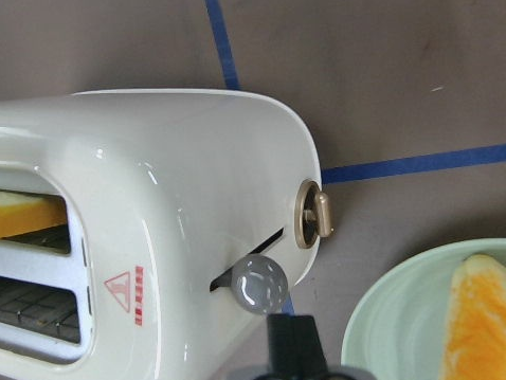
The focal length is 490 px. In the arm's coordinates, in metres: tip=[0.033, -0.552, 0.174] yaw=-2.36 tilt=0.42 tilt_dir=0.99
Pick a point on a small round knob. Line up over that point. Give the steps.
Small round knob: at (259, 288)
Where the gripper would land: (379, 208)
Error right in the image: about -0.021 m
Error up in the image: about 0.006 m, ignoring height (the point only appears below the landing spot because of the viewpoint)
Image right, in the arm's axes = (cos(yaw), sin(yaw)) = (cos(-2.36), sin(-2.36)) = (-0.710, -0.704)
Image up, in the arm's axes = (-sin(yaw), cos(yaw)) = (0.704, -0.710)
Move = error right * image right + error up * image up = -0.021 * (-0.710, -0.704) + 0.006 * (0.704, -0.710) = (0.019, 0.011) m
Goal = tip + move = (0.033, -0.552) + (0.019, 0.011) = (0.052, -0.541) m
Length of the move = sqrt(0.019^2 + 0.011^2) = 0.022 m
Lined up to begin with (within 0.02 m)? 0.022 >= 0.02, so no
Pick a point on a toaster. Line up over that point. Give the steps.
Toaster: at (111, 307)
Where the gripper would land: (379, 208)
Error right in the image: about -0.077 m
Error up in the image: about -0.002 m
Image right, in the arm's axes = (cos(yaw), sin(yaw)) = (cos(-2.36), sin(-2.36)) = (-0.710, -0.704)
Image up, in the arm's axes = (-sin(yaw), cos(yaw)) = (0.704, -0.710)
Move = error right * image right + error up * image up = -0.077 * (-0.710, -0.704) + (-0.002) * (0.704, -0.710) = (0.053, 0.056) m
Goal = tip + move = (0.033, -0.552) + (0.053, 0.056) = (0.086, -0.496) m
Length of the move = sqrt(0.053^2 + 0.056^2) = 0.077 m
Lined up to begin with (within 0.02 m)? 0.077 >= 0.02, so no
